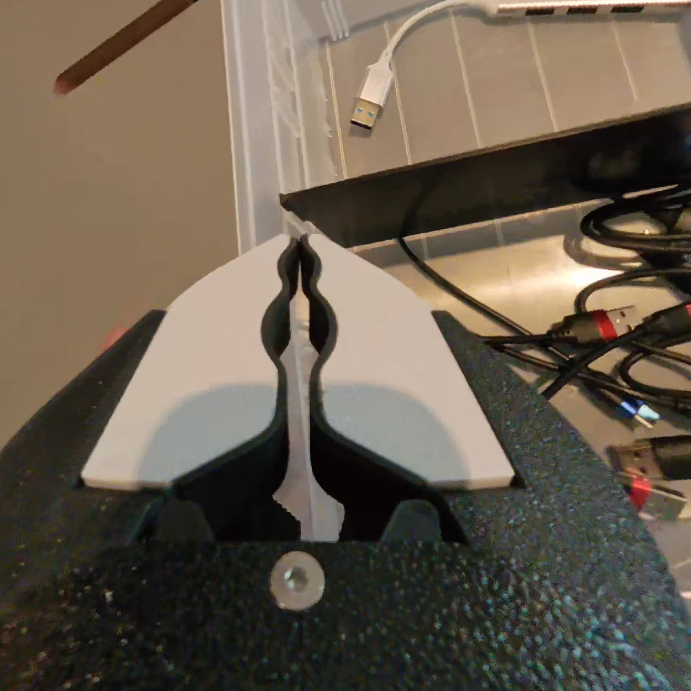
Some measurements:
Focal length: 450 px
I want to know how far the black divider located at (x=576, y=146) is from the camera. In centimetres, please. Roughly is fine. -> The depth is 15 centimetres.
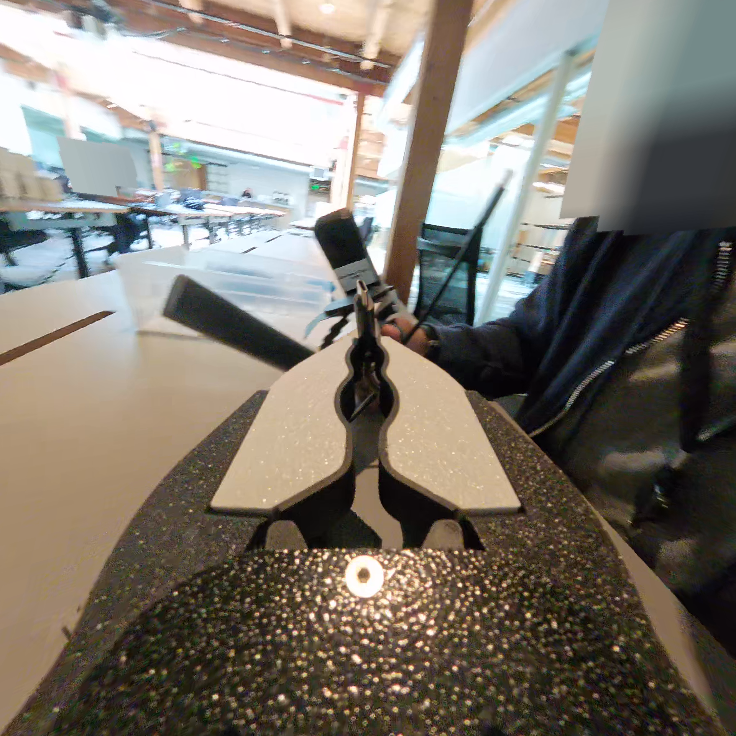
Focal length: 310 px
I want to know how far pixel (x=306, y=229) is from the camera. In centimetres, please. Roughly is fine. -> The depth is 434 centimetres.
